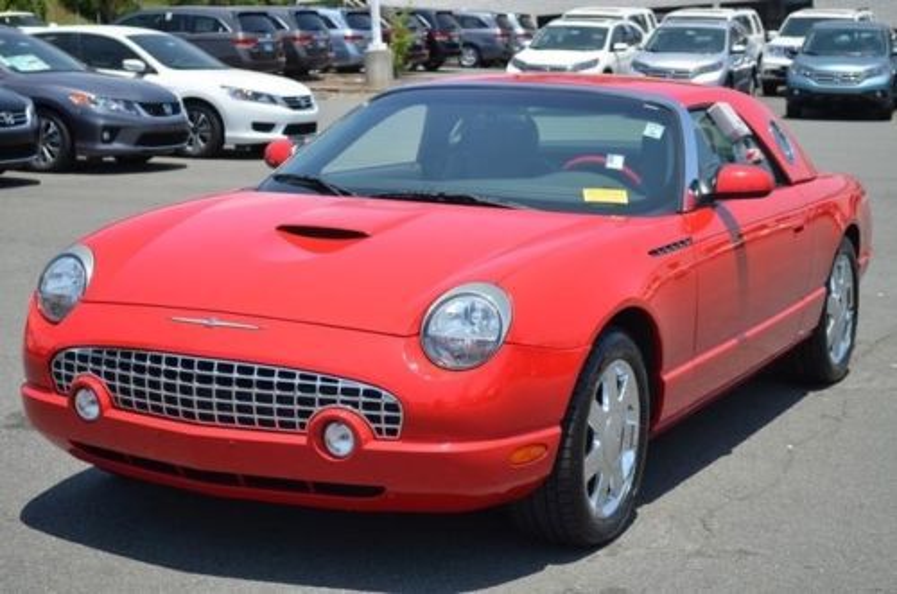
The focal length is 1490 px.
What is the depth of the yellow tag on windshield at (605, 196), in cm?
544.5
